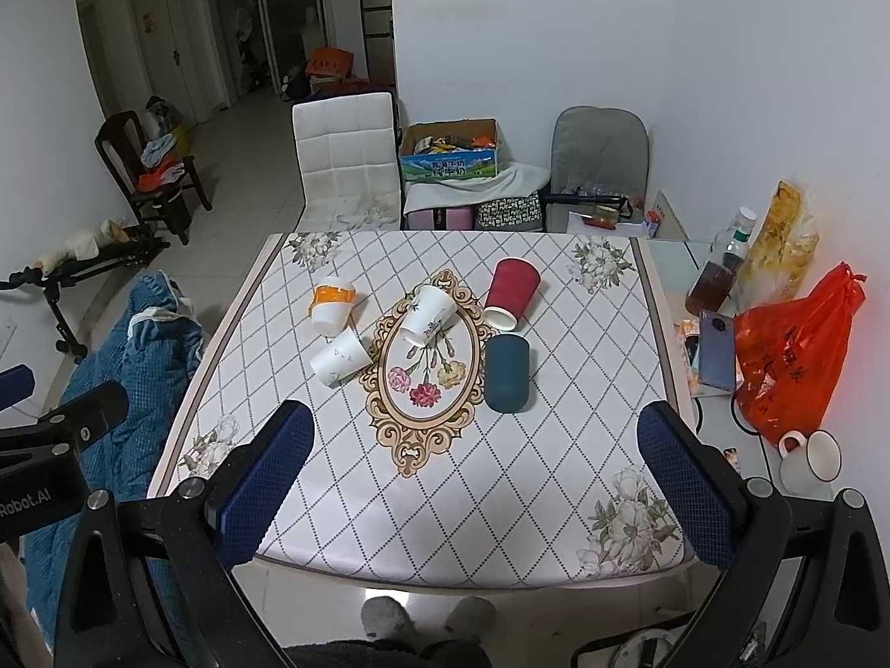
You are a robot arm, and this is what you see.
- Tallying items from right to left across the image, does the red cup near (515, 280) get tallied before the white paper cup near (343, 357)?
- Yes.
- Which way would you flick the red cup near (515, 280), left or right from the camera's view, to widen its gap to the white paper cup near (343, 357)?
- Right.
